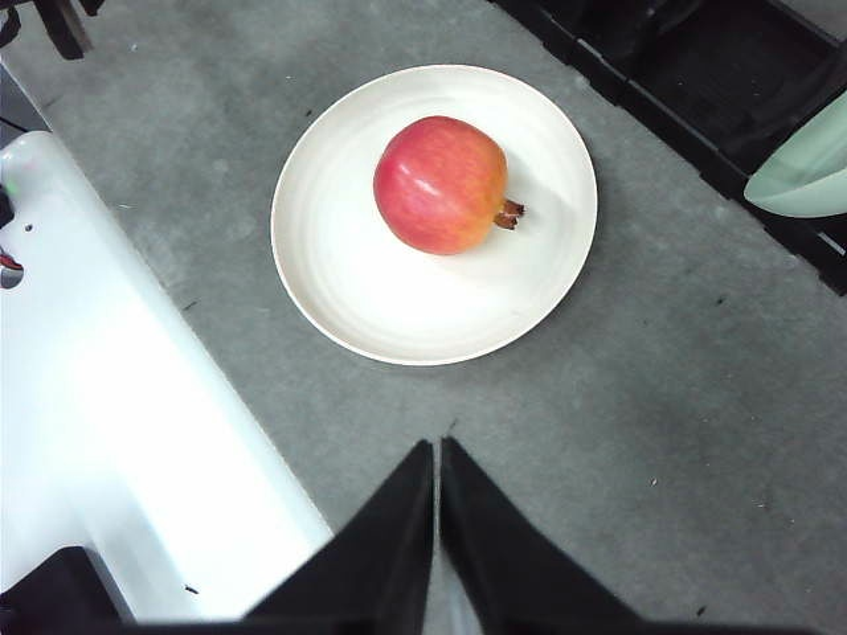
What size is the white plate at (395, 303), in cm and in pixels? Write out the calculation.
Actual span ≈ 19.8 cm
Edge pixels: (271, 214), (594, 214)
Span in pixels = 594 - 271 = 323 px
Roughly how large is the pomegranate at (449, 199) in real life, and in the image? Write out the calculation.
Actual span ≈ 7.3 cm
Edge pixels: (414, 123), (472, 247)
Span in pixels = √((472 - 414)² + (247 - 123)²) = 137 px
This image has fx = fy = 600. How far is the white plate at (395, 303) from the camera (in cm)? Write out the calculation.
Distance from the camera = focal length · actual span / span in pixels = 600 · 19.8 / 323 = 36.8 cm
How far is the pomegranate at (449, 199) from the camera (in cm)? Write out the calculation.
Distance from the camera = focal length · actual span / span in pixels = 600 · 7.3 / 137 = 32.0 cm
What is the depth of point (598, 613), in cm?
6.8
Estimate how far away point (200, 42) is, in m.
0.464
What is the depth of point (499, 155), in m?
0.332
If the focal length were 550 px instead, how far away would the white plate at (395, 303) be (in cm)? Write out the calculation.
Distance from the camera = focal length · actual span / span in pixels = 550 · 19.8 / 323 = 33.7 cm
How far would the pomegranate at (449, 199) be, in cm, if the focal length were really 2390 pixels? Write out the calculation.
Distance from the camera = focal length · actual span / span in pixels = 2390 · 7.3 / 137 = 127.4 cm
